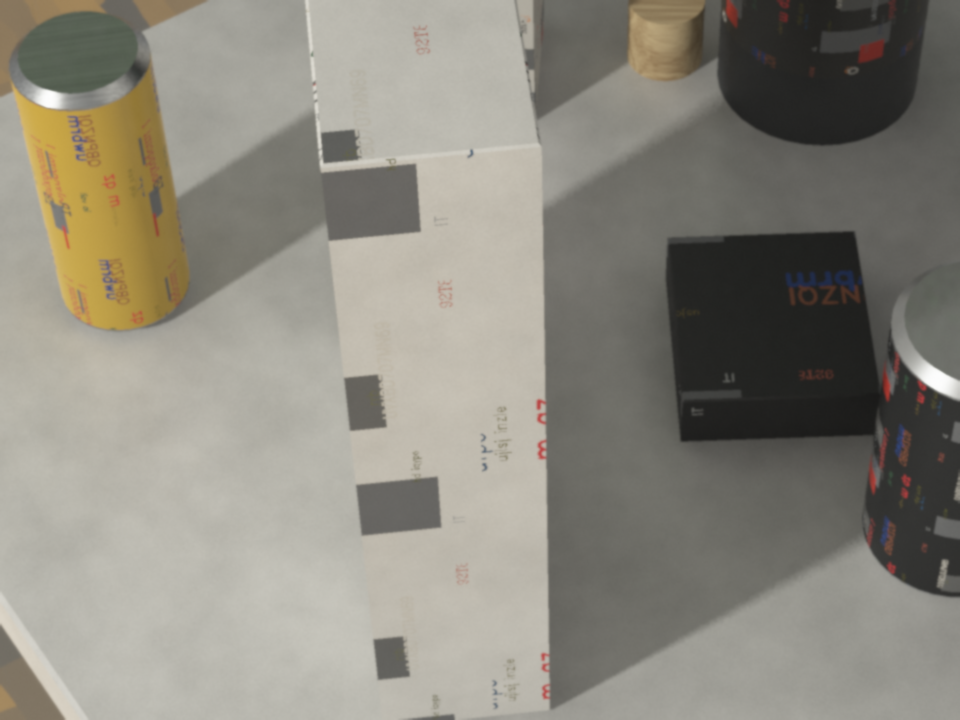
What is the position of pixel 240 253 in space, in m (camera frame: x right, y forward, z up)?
(-0.100, 1.047, 0.045)

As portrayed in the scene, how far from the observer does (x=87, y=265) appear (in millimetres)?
987

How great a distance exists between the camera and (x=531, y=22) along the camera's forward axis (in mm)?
1047

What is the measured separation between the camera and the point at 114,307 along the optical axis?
1.004m

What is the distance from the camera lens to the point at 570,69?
111.2 centimetres

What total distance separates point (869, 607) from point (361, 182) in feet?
1.086

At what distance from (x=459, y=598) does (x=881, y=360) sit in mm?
246

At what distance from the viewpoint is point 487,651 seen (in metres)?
0.866

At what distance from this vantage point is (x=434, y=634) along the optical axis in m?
0.854

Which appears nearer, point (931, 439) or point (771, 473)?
point (931, 439)

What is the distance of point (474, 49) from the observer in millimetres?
703

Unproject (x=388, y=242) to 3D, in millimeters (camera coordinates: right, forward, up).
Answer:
(-26, 701, 33)

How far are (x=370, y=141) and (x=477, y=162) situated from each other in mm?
30

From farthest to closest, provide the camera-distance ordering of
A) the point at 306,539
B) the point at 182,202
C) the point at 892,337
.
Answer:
the point at 182,202
the point at 306,539
the point at 892,337

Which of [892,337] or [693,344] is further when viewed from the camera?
[693,344]

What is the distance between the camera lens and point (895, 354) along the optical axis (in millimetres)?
852
